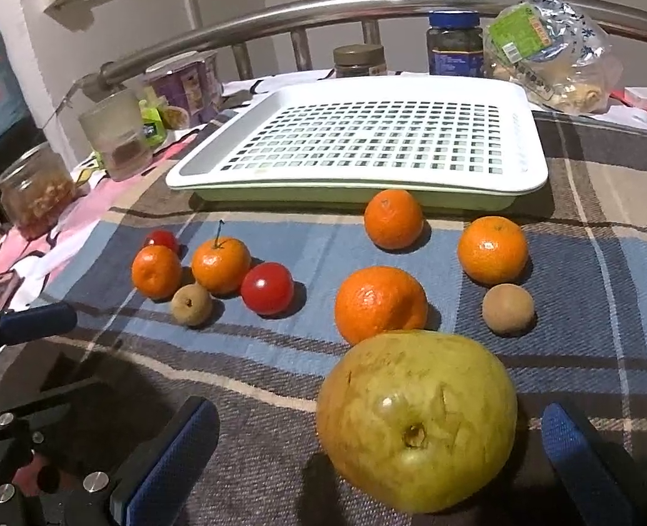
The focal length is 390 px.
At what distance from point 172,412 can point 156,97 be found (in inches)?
19.55

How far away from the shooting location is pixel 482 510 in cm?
11.9

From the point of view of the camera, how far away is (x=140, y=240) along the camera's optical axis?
1.076ft

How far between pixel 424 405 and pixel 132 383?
18.6 centimetres

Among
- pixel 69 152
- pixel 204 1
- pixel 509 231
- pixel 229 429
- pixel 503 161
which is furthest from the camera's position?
pixel 204 1

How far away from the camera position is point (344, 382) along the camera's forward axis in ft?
0.367

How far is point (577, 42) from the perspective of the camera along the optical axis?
13.14 inches

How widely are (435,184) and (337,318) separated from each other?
111mm

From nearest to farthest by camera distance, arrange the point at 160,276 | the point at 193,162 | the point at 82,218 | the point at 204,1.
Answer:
the point at 160,276 → the point at 193,162 → the point at 82,218 → the point at 204,1

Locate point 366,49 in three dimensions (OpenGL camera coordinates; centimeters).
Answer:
(5.0, 29.4, -46.9)

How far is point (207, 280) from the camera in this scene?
23.4 centimetres

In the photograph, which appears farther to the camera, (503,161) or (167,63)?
(167,63)

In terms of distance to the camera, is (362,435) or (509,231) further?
(509,231)

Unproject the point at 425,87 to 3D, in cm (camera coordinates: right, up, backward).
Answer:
(11.5, 21.2, -41.4)

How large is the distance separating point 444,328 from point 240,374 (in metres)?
0.112

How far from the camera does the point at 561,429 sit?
0.080 meters

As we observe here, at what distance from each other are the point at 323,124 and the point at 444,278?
256 mm

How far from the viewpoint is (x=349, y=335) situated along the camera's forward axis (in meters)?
0.177

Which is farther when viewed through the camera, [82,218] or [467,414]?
[82,218]

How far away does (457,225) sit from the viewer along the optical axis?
9.88 inches

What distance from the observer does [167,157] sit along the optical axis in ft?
1.575

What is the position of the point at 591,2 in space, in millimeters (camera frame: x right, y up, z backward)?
(415, 449, -407)

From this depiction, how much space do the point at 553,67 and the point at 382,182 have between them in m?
0.320
